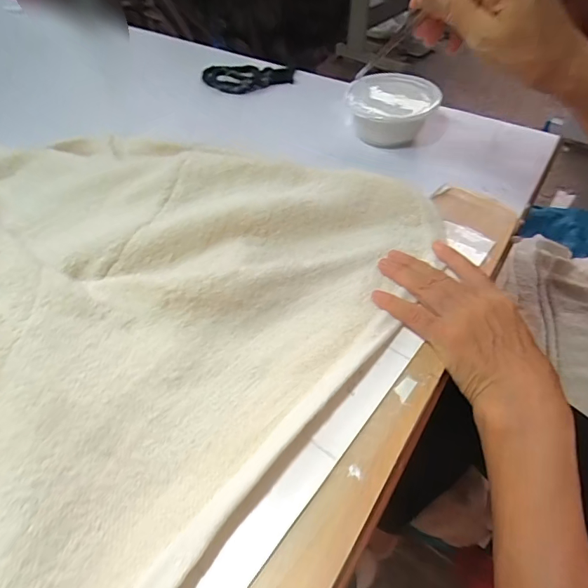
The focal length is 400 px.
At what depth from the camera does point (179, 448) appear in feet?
0.88

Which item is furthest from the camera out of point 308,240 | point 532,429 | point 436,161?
point 436,161

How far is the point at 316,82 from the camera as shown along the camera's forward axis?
2.050ft

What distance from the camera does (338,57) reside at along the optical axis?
7.447 feet

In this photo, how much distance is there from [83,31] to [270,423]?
73.2cm

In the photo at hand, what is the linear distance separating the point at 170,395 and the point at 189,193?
217 mm

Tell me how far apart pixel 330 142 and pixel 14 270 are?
0.42 metres

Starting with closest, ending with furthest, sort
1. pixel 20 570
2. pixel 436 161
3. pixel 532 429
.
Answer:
pixel 20 570 → pixel 532 429 → pixel 436 161

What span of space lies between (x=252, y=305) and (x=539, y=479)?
0.23m

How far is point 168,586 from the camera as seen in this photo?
8.40 inches

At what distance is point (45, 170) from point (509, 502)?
54.1 centimetres

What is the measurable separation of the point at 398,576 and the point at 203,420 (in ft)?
2.73

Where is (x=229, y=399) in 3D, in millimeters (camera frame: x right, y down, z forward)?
(-46, 76, 291)

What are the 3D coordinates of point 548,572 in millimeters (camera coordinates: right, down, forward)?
(148, 161, 235)

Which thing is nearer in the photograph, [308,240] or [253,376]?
[253,376]

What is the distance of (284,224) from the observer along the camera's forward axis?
0.40 m

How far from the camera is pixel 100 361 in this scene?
294mm

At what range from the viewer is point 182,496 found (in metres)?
0.25

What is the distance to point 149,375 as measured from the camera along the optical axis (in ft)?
0.96

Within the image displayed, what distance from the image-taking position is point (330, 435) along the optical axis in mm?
278

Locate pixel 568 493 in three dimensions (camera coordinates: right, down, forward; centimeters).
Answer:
(16.6, 12.1, 24.6)

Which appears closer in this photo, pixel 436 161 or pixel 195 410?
pixel 195 410

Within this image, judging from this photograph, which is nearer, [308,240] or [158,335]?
[158,335]
